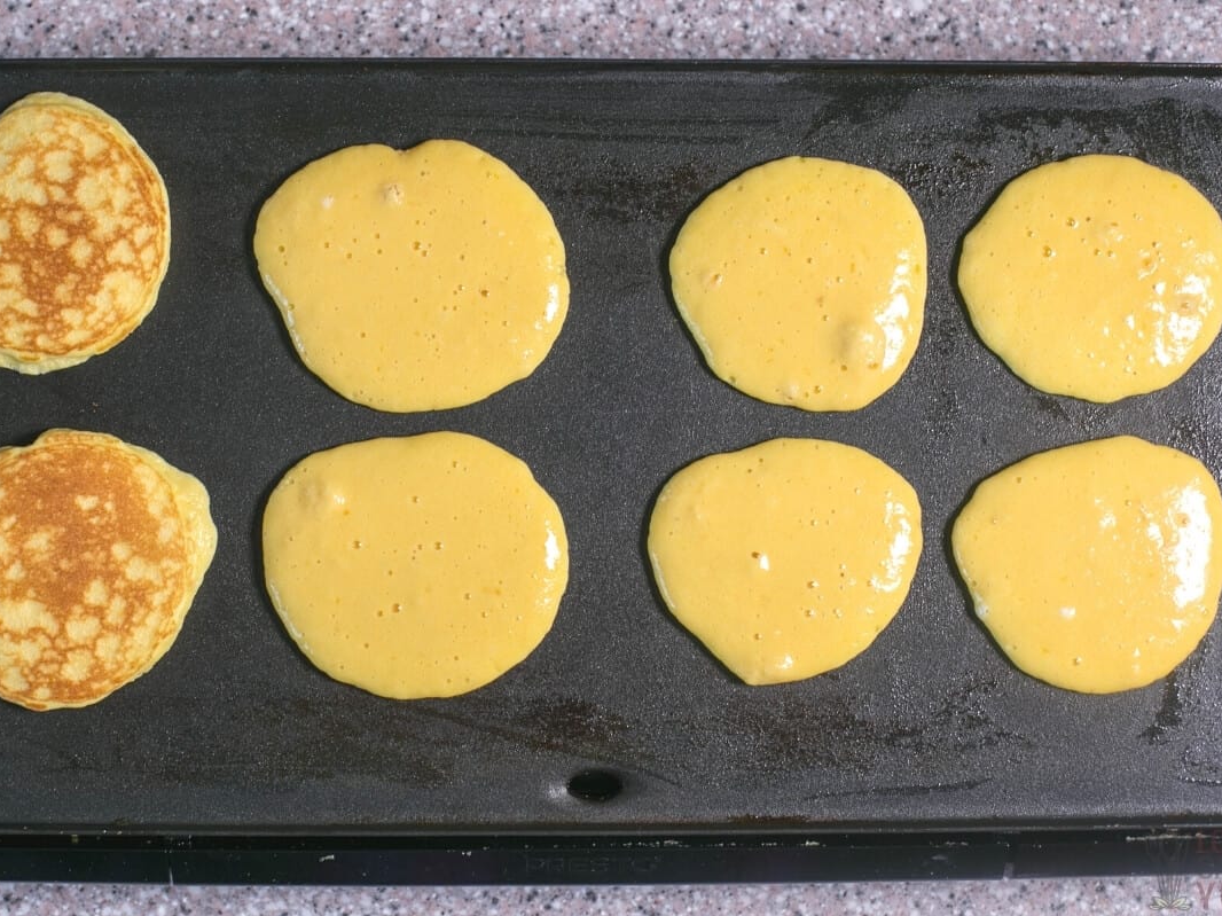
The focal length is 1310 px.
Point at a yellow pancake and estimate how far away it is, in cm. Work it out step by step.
Position in the image: (414, 273)
Edges: (258, 232), (563, 314)
Size in the image = sqrt((563 - 258)^2 + (314 - 232)^2) = 316 px
Physical size: about 12.2 cm
Depth = focal length * physical size / size in the image = 1310 * 12.2 / 316 = 50.6 cm
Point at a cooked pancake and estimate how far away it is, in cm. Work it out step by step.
Position in the image: (47, 235)
Edges: (12, 367), (86, 103)
Size in the image = sqrt((86 - 12)^2 + (367 - 103)^2) = 274 px
Physical size: about 10.2 cm
Depth = focal length * physical size / size in the image = 1310 * 10.2 / 274 = 48.8 cm
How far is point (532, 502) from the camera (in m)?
0.501
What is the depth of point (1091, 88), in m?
0.511
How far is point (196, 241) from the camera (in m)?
0.509
